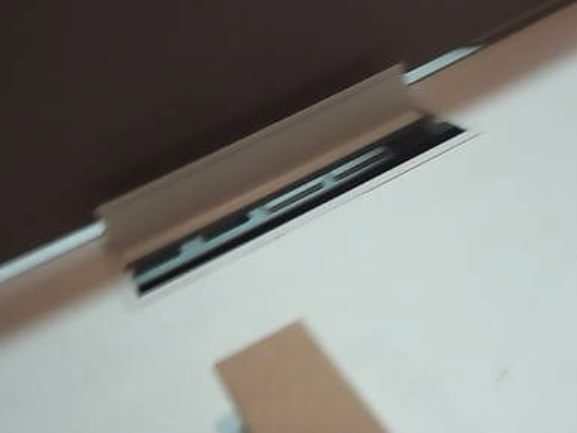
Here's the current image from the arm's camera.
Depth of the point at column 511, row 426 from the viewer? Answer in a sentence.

The camera is separated from the point at column 511, row 426 by 416 millimetres.

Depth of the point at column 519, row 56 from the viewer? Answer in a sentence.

The camera is separated from the point at column 519, row 56 by 809 millimetres.

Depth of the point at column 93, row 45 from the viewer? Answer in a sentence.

The camera is separated from the point at column 93, row 45 by 620 millimetres.

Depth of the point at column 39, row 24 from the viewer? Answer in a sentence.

The camera is separated from the point at column 39, row 24 by 591 millimetres.

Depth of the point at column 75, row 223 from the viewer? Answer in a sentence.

The camera is separated from the point at column 75, row 223 by 701 millimetres.

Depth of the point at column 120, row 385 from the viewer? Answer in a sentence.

The camera is separated from the point at column 120, row 385 by 531 millimetres.

